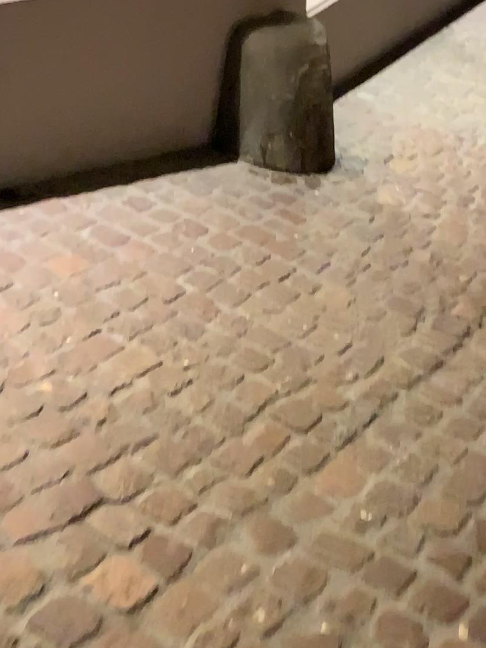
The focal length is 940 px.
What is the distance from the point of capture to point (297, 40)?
3.12m

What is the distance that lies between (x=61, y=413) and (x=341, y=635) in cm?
78

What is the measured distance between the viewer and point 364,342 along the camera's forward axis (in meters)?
2.38

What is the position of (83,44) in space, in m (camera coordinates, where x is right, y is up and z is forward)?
(-0.45, 0.80, 2.76)

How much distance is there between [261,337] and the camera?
2340 mm

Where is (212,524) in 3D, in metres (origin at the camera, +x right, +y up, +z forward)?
(-0.06, -0.38, 1.77)

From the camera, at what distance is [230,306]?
2443 millimetres

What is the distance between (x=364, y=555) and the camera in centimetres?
172

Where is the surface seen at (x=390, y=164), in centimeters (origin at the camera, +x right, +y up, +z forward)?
(54, 58, 346)

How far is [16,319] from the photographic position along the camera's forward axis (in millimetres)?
2259

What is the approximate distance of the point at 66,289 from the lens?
7.87 ft

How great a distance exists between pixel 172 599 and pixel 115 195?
1.56 m

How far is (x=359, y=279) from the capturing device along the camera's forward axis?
2.66 meters

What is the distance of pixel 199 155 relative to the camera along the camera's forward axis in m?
3.20
